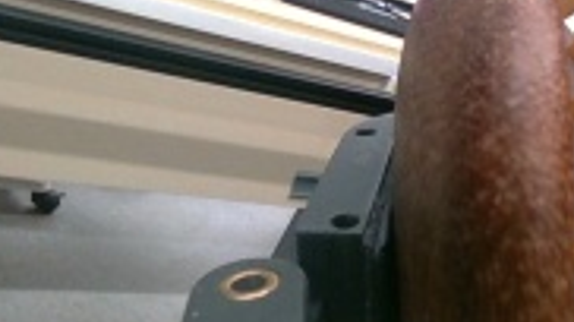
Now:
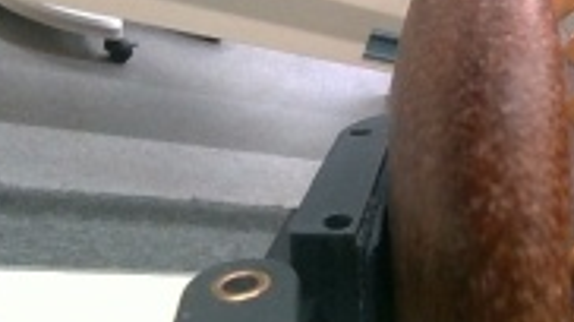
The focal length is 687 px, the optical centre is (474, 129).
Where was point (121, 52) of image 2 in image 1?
[48, 202]
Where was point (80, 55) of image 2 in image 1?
[6, 210]
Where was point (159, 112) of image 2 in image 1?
[87, 261]
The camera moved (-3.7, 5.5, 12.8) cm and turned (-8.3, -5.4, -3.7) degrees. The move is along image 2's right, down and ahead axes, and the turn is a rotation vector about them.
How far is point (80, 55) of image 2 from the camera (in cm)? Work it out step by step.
In image 1: (6, 210)
Lens distortion: small
With the camera's turn undone = (6, 210) rotated by (8.3, 5.4, 3.7) degrees = (96, 82)
Disparity in y = 82 − 55 = 27 px
Pixels from centre = 82 − 129 = -47 px
Depth = (focal length × move down − pixels from centre × move ahead) ÷ disparity = (687 × 5.5 − (-47) × 12.8) ÷ 27 = (3778.5 − (-601.6)) ÷ 27 = 4380.1 ÷ 27 = 162.2 cm
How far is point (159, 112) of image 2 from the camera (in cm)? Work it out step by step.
In image 1: (87, 261)
Lens distortion: small
With the camera's turn undone = (87, 261) rotated by (8.3, 5.4, 3.7) degrees = (169, 135)
Disparity in y = 135 − 112 = 23 px
Pixels from centre = 135 − 129 = 6 px
Depth = (focal length × move down − pixels from centre × move ahead) ÷ disparity = (687 × 5.5 − 6 × 12.8) ÷ 23 = (3778.5 − 76.8) ÷ 23 = 3701.7 ÷ 23 = 160.9 cm
